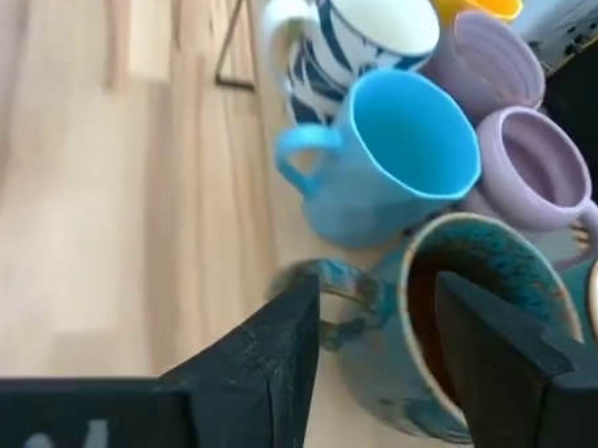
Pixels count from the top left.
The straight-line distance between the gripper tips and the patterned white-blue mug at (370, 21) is 7.4 in.
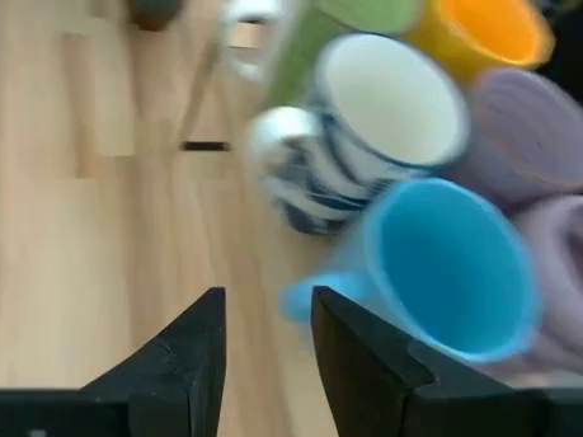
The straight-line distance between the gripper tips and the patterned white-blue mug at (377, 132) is 4.7 in.
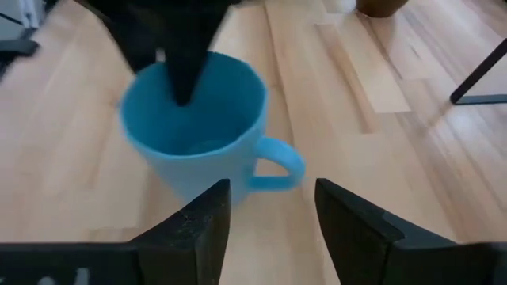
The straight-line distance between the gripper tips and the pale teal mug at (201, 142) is 4.9 in.
